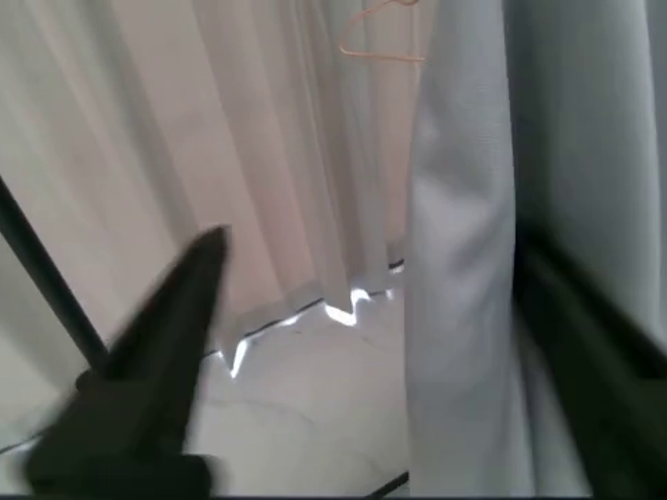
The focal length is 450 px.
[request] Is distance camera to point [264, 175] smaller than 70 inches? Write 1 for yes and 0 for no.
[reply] 1
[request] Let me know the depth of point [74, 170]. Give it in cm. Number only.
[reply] 99.4
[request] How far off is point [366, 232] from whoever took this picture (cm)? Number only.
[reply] 139.9
